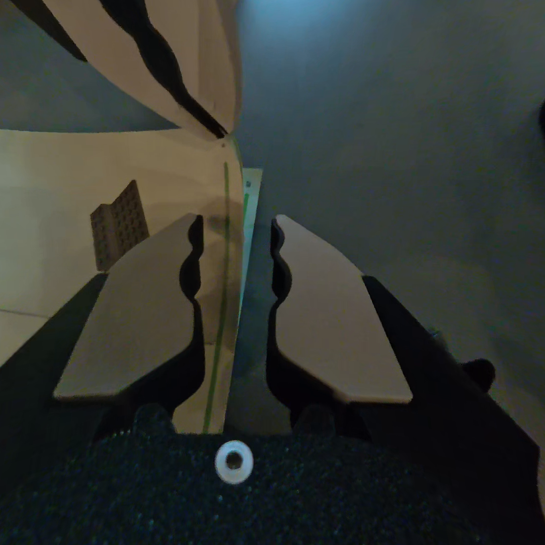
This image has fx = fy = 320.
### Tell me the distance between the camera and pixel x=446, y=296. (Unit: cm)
18 cm

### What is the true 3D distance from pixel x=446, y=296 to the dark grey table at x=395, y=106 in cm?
13 cm

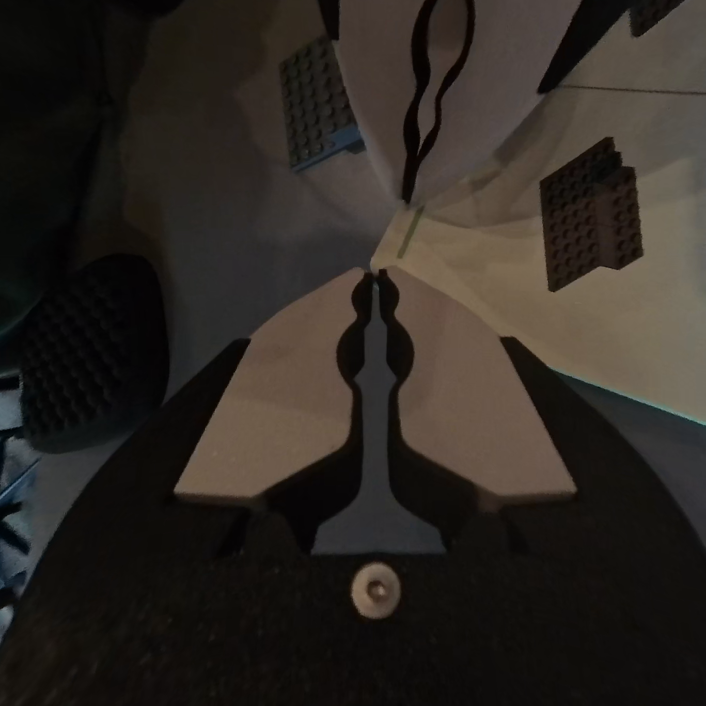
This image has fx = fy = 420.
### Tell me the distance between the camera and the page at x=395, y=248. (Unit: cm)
17 cm

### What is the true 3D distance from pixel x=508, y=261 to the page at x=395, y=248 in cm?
5 cm

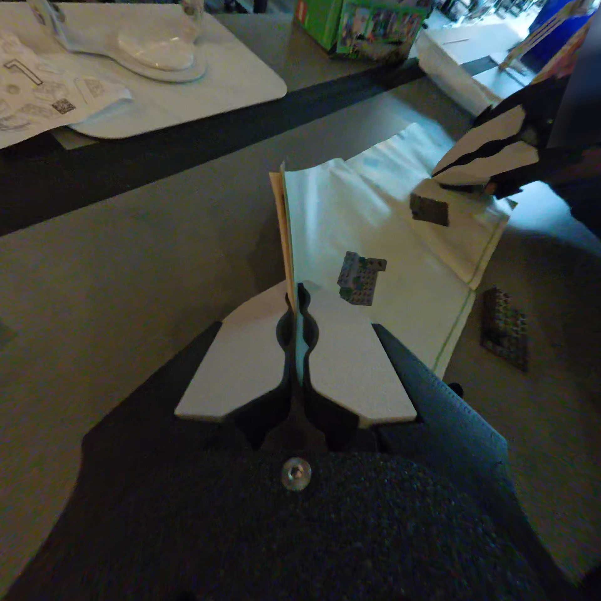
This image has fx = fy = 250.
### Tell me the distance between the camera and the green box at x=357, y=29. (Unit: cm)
35 cm

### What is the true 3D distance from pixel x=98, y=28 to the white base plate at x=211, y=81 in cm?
10 cm

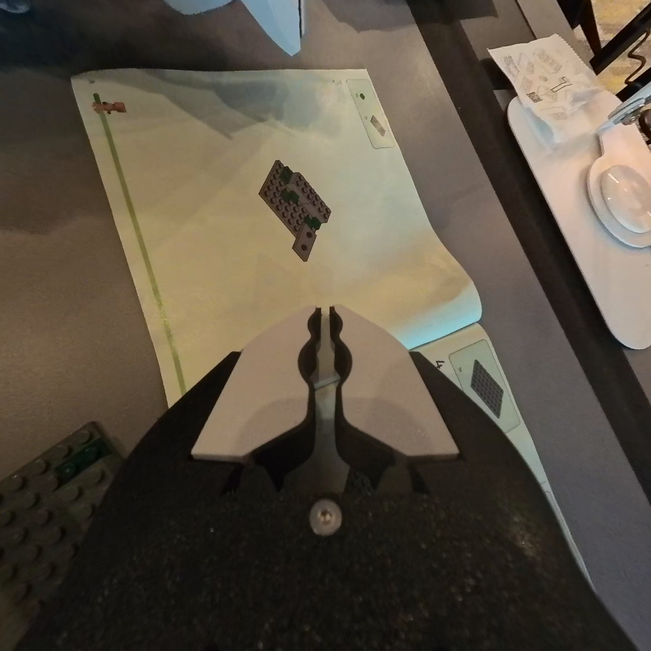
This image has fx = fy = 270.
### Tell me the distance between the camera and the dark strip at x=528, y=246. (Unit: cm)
20 cm

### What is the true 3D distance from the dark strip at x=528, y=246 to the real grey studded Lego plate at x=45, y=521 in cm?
31 cm

